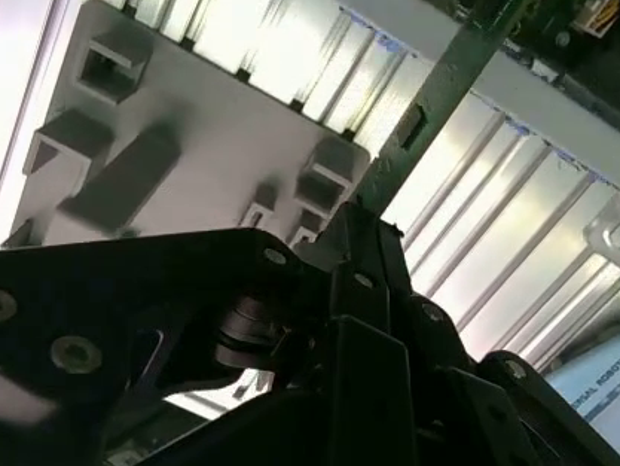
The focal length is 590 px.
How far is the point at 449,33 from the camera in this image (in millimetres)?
209

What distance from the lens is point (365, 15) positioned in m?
0.209

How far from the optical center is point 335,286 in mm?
120

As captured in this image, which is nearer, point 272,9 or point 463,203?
point 272,9

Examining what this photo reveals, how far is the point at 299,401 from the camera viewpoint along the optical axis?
3.37 inches

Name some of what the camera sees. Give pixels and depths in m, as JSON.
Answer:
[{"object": "ram", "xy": [454, 63], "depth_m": 0.170}]

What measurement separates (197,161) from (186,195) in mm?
28

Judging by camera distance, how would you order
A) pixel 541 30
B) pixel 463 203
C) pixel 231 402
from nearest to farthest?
pixel 541 30 < pixel 463 203 < pixel 231 402

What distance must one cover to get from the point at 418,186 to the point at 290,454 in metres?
0.357

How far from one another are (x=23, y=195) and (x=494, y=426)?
1.393ft

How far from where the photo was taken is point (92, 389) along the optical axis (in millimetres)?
70

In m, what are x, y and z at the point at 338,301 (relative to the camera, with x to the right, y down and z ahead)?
(0.006, 0.013, 0.114)

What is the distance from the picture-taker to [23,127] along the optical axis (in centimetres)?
42.0

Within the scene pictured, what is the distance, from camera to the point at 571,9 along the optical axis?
34.1 centimetres

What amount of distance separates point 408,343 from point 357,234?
4.0cm

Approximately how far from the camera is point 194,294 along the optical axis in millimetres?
98

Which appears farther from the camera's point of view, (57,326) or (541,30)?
(541,30)

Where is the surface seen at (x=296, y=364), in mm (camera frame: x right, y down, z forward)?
(-3, 26, 117)
